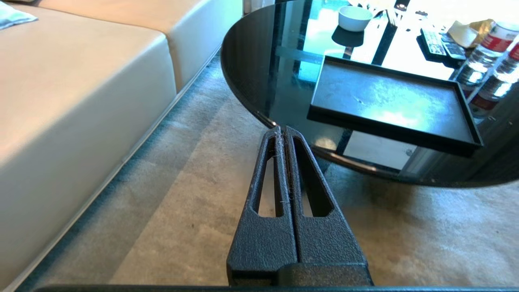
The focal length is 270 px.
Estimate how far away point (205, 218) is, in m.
0.876
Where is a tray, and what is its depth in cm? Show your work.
Position in the image: (389, 101)
Edges: (315, 84), (473, 123)
Apparent span = √((473 - 315)² + (123 - 84)²) = 163 px
Actual span ≈ 35.5 cm
Distance = focal length · actual span / apparent span = 270 · 35.5 / 163 = 58.8 cm
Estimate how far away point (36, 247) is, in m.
0.607
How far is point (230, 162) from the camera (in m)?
1.041
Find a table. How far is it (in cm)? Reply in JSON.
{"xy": [259, 73], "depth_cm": 68.6}
